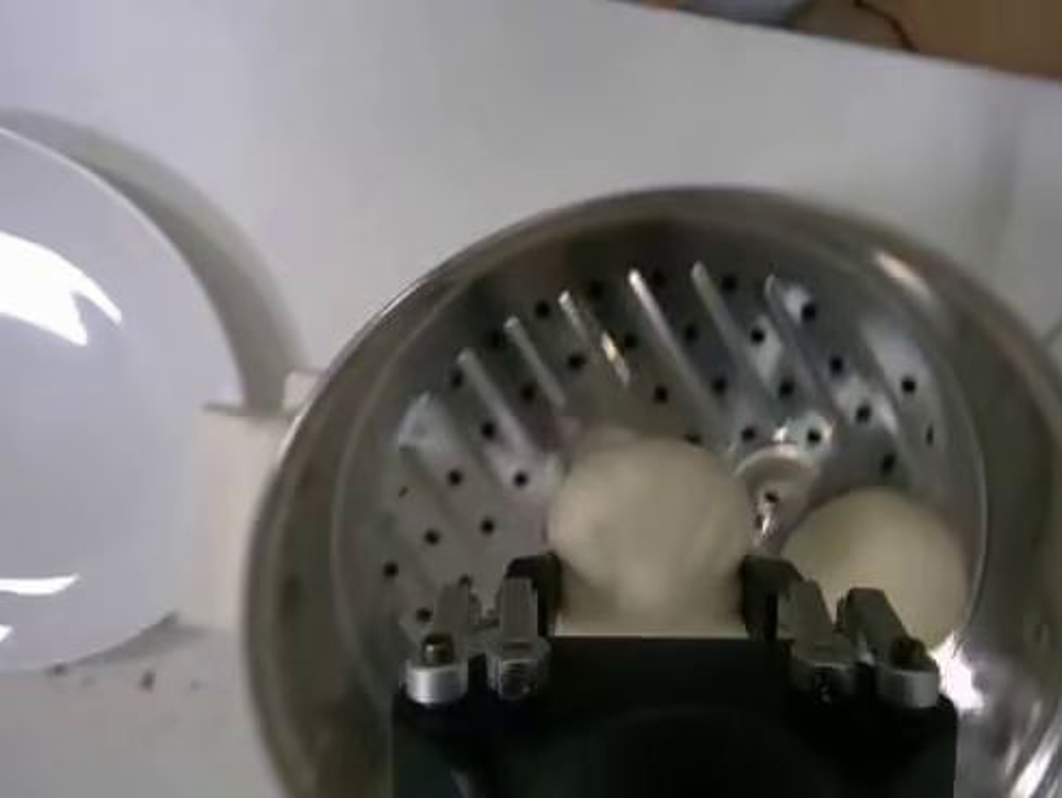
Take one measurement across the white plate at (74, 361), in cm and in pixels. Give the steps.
True size ≈ 29.5 cm
Opposite edges: (76, 165), (76, 658)
Apparent size = 658 − 165 = 493 px
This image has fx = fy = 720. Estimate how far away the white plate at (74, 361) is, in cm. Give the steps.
Distance from the camera = focal length × true size / apparent size = 720 × 29.5 / 493 = 43.1 cm
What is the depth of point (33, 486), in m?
0.426
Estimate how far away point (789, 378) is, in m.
0.288
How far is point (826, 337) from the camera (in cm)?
28.4
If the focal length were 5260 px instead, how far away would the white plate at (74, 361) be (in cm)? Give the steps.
Distance from the camera = focal length × true size / apparent size = 5260 × 29.5 / 493 = 314.7 cm
